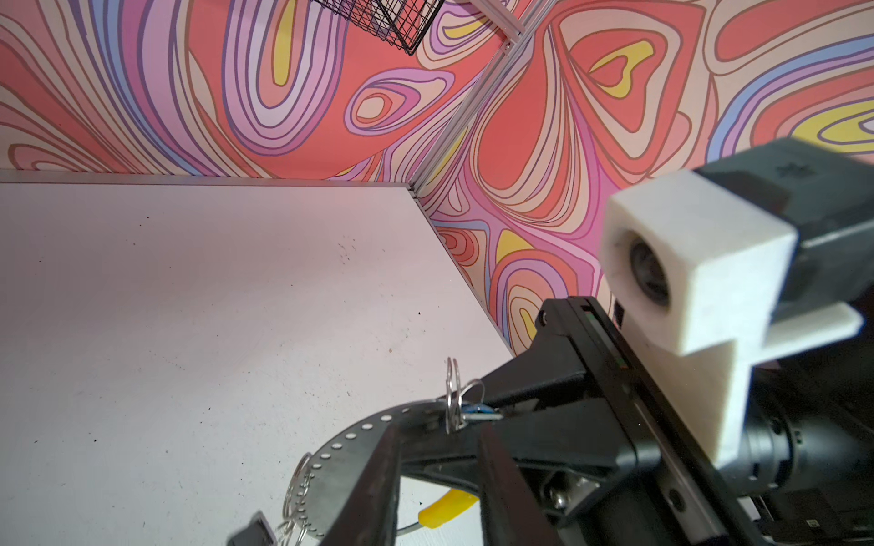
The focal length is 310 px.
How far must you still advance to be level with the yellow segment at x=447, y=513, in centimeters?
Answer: 2.1cm forward.
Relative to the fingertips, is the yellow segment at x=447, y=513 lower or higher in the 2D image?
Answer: Lower.
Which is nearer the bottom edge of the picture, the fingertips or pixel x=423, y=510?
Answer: Pixel x=423, y=510.
